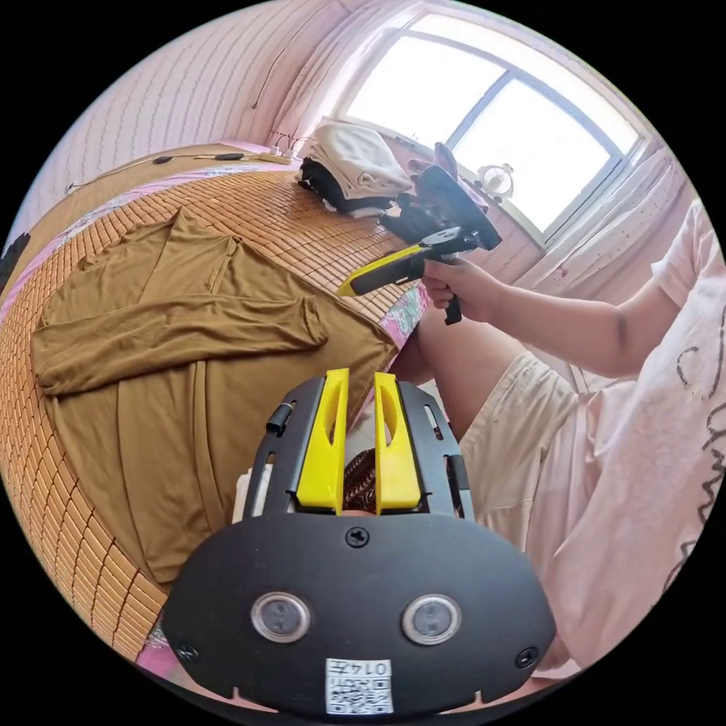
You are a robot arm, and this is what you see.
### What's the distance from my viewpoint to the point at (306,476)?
6.5 centimetres

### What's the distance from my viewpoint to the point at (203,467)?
17.8 centimetres

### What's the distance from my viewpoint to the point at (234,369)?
24.7 centimetres

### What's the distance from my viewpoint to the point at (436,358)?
45.1 centimetres

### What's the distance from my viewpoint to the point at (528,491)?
20.8 centimetres

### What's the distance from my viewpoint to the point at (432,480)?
6.5 centimetres

